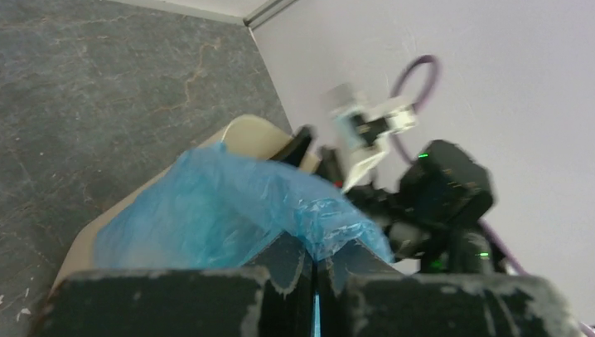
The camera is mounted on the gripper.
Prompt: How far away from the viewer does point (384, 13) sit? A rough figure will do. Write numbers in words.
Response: seventy-two centimetres

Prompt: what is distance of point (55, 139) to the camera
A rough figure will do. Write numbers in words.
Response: forty-three centimetres

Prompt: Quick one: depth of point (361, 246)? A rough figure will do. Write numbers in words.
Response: nine centimetres

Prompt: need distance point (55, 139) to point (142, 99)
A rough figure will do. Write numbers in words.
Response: fourteen centimetres

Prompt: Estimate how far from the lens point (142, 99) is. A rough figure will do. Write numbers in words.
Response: fifty-five centimetres

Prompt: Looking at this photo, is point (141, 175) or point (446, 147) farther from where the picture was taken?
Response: point (141, 175)

